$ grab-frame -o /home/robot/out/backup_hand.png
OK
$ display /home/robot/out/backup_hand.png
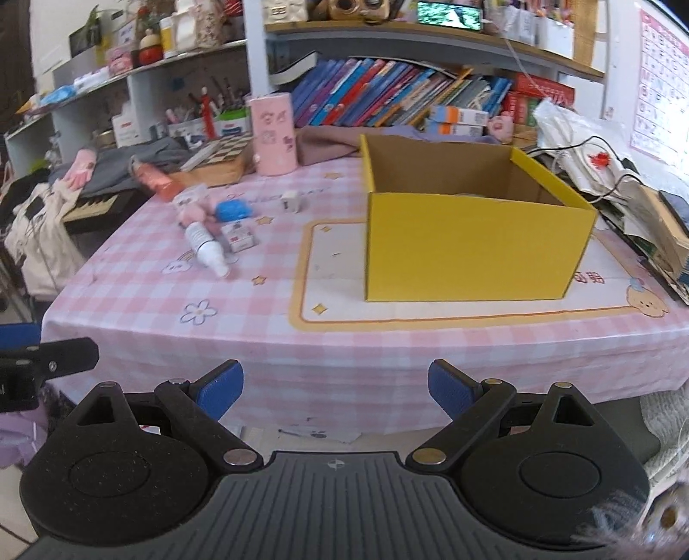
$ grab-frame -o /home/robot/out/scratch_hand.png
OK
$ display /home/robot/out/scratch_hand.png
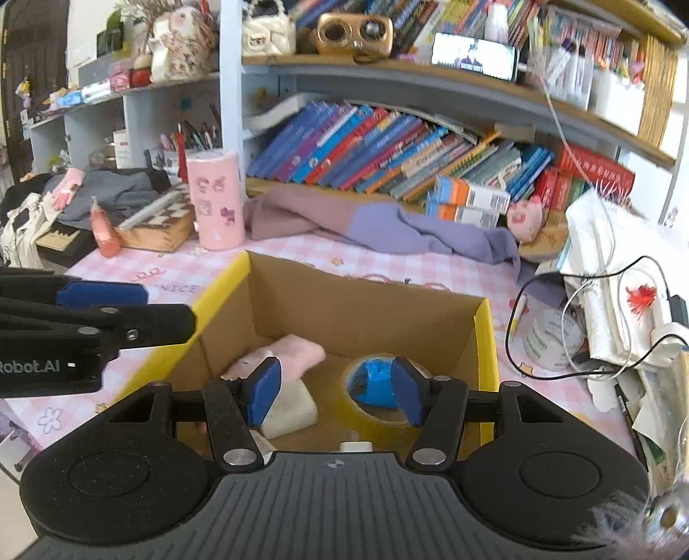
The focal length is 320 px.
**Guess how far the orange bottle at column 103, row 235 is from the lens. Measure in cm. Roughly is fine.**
46

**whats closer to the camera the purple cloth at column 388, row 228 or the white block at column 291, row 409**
white block

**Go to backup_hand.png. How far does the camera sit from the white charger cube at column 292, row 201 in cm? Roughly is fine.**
45

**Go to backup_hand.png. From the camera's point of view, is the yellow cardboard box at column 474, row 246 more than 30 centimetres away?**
No.

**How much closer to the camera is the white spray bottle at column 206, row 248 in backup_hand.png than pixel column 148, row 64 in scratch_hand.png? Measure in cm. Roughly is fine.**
20

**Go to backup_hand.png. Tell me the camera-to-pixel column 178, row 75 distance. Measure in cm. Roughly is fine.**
80

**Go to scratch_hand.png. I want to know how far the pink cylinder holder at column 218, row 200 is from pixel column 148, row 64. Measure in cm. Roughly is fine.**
51

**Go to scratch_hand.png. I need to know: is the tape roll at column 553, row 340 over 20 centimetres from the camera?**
Yes.

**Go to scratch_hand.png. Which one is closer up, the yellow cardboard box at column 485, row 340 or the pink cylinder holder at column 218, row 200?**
yellow cardboard box

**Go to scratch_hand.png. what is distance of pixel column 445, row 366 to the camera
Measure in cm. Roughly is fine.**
30

